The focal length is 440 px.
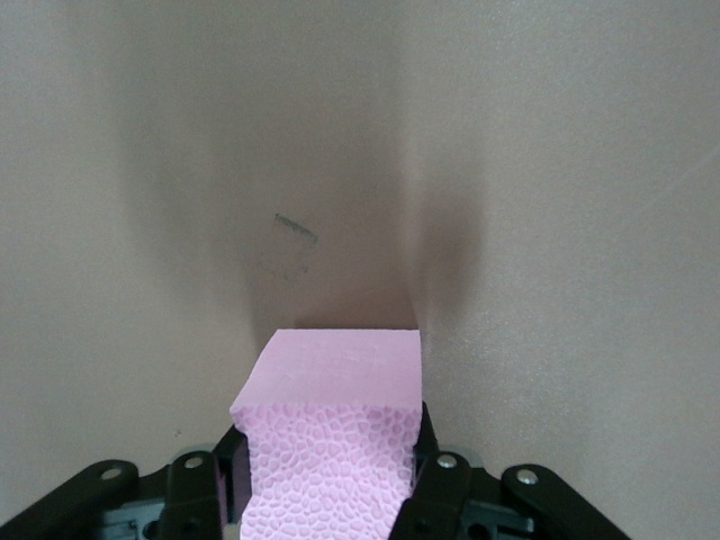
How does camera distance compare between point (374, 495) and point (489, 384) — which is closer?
point (374, 495)

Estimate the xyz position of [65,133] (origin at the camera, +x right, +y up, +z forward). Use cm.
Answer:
(-12.5, 5.9, 18.1)

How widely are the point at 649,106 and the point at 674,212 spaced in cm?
3.9

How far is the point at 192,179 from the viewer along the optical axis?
0.588 ft

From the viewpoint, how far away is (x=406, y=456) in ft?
0.416

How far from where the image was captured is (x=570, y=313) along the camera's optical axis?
173 millimetres

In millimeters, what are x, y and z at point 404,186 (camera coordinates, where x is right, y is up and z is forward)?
(16, 34, 169)

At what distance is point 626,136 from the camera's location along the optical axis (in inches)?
6.06

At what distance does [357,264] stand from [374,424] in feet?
0.236

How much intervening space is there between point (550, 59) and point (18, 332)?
10.31 inches

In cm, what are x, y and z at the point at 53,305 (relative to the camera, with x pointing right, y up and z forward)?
(-14.6, -1.4, 20.4)

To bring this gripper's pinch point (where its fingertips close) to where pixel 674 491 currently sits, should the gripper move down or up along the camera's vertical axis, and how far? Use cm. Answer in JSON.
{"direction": "down", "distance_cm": 3.1}

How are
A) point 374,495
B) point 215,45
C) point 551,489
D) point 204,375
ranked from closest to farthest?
point 551,489 → point 374,495 → point 215,45 → point 204,375

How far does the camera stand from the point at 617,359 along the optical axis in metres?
0.175

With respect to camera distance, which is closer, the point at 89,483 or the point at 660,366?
the point at 89,483

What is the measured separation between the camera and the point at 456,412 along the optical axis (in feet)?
0.624

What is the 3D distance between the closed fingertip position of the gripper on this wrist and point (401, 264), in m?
0.072

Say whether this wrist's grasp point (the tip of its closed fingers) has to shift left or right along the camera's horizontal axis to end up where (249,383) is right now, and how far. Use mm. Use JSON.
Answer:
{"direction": "left", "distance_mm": 26}

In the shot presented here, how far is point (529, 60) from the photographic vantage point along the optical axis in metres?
0.152

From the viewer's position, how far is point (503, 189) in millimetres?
164

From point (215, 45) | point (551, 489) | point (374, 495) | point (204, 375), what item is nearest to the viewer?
point (551, 489)

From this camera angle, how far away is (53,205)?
0.625 feet

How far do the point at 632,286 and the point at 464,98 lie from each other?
0.316 feet

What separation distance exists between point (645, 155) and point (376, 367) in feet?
0.400

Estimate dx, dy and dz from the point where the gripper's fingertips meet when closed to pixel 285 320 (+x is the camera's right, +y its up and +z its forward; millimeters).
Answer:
(-24, 43, 26)

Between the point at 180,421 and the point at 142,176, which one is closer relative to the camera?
the point at 142,176

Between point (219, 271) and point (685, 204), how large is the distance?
0.602ft
